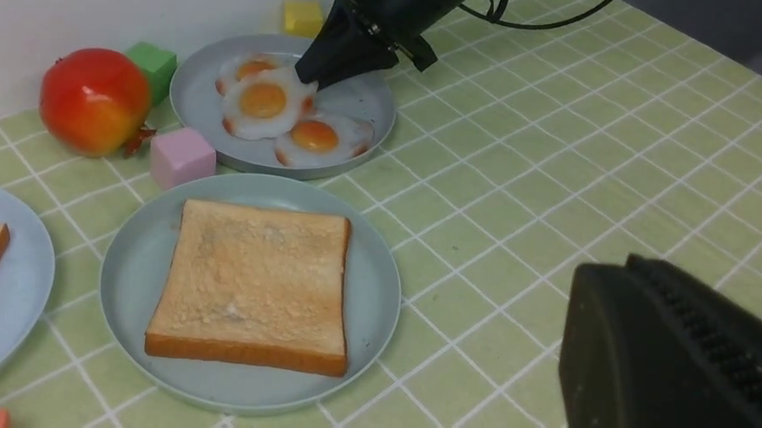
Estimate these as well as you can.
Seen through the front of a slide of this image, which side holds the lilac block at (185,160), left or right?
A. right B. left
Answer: B
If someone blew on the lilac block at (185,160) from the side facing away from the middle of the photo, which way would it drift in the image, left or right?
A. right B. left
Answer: A
